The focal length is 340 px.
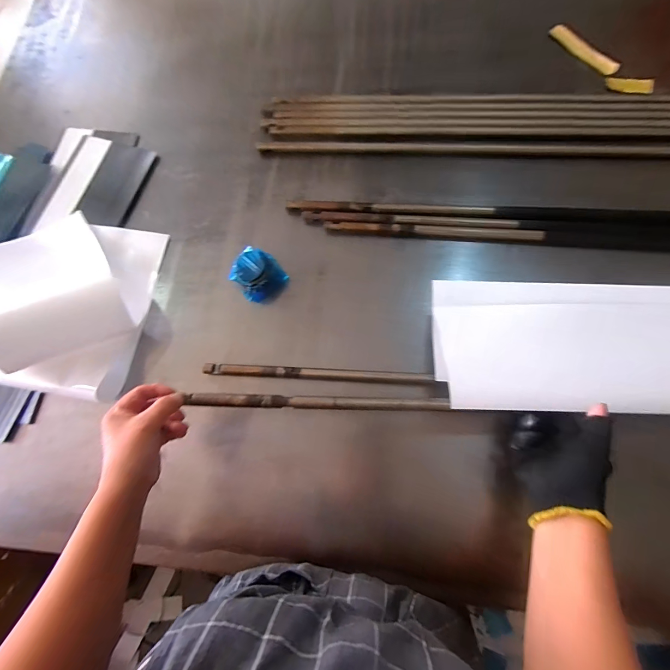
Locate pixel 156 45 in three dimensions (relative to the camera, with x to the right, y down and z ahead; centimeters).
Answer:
(-35.5, -57.8, 67.1)

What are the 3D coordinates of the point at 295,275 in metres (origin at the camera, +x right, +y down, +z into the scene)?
(-0.066, -0.100, 0.566)

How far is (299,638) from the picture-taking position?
0.230m

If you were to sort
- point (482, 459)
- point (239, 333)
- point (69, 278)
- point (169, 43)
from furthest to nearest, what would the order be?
point (69, 278)
point (169, 43)
point (239, 333)
point (482, 459)

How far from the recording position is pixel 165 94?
0.643 m

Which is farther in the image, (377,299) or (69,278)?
(69,278)

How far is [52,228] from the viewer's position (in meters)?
0.671

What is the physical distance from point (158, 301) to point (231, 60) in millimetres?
492

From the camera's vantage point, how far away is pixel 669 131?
1.775ft

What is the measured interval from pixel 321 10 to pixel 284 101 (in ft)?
0.843

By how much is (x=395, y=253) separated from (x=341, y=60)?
425 millimetres

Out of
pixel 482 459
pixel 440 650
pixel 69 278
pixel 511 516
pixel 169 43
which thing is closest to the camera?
pixel 440 650

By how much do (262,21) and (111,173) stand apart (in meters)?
0.439

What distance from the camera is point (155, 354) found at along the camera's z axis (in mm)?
568

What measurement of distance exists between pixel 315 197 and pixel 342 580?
546mm

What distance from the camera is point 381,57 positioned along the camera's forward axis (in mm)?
636

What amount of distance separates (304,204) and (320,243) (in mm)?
72

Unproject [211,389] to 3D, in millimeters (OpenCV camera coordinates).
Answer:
(-208, 92, 566)

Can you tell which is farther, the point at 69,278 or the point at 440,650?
the point at 69,278

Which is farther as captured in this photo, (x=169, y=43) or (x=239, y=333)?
(x=169, y=43)

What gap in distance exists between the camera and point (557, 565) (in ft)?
1.044

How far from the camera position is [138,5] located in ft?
2.374

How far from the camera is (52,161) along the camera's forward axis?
66.7 centimetres
